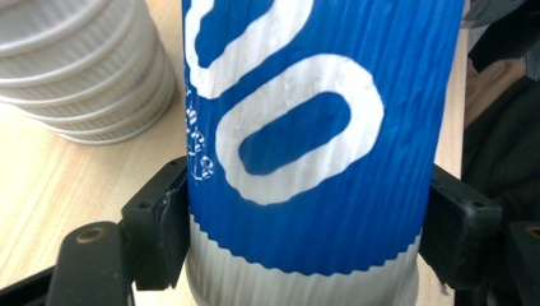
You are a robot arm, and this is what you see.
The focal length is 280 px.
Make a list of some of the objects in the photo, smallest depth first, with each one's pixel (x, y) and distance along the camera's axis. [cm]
white ribbed cup: [84, 46], 9.6 cm
white ribbed cup: [80, 82], 10.7 cm
white ribbed cup: [96, 98], 11.9 cm
white ribbed cup: [138, 94], 13.6 cm
white ribbed cup: [131, 126], 15.0 cm

